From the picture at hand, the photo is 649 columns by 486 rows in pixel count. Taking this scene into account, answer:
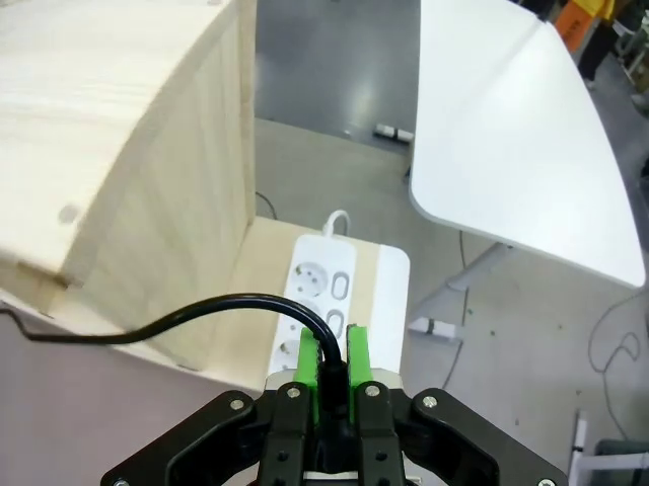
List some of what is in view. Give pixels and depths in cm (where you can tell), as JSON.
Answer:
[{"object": "strip", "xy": [386, 304], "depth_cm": 42.0}, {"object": "cable", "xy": [203, 304]}]

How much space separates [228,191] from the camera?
30.7 centimetres

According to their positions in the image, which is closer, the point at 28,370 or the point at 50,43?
the point at 50,43

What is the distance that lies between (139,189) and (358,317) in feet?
1.007

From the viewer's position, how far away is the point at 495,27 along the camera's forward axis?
94.3cm

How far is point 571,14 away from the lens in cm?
225.9

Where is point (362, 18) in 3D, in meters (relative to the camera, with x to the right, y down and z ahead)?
(0.274, -1.724, 2.340)

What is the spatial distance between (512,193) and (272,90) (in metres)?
1.577

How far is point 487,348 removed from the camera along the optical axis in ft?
4.632

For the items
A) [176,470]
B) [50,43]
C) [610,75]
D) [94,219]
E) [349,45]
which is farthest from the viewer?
[610,75]

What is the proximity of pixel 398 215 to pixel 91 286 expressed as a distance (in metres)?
1.564

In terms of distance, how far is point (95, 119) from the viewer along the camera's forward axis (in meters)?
0.123

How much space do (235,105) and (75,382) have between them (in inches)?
15.10

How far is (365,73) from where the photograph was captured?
203.5cm

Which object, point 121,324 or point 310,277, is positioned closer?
point 121,324

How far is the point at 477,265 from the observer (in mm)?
872

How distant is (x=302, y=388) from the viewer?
10.6 centimetres

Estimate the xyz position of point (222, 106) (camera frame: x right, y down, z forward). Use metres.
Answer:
(-0.067, -0.094, 0.221)
